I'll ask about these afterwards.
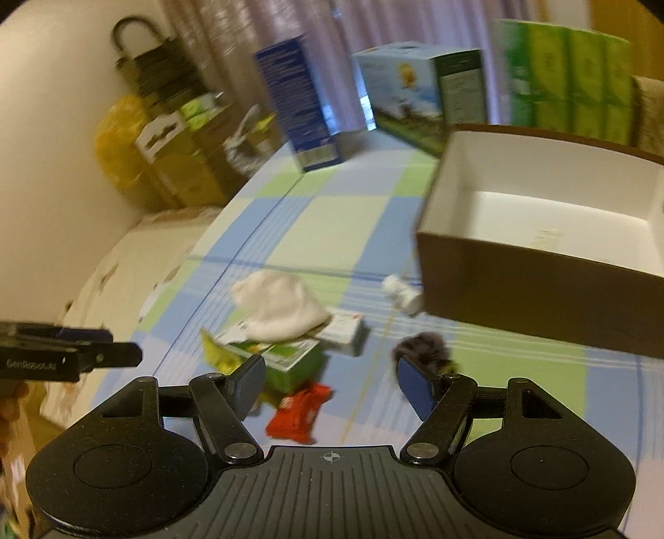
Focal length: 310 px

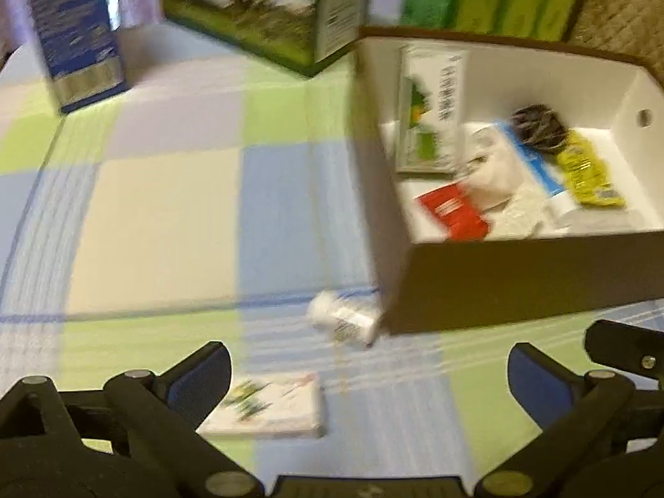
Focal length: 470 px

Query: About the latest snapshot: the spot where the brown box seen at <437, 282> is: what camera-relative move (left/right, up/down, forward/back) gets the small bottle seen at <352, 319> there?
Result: 54 mm to the right, 30 mm up, 37 mm back
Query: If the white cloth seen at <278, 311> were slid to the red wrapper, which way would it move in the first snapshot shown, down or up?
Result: down
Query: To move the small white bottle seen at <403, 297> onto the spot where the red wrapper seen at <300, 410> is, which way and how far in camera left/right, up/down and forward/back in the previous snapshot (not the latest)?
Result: 106 mm to the left, 104 mm down, 56 mm back
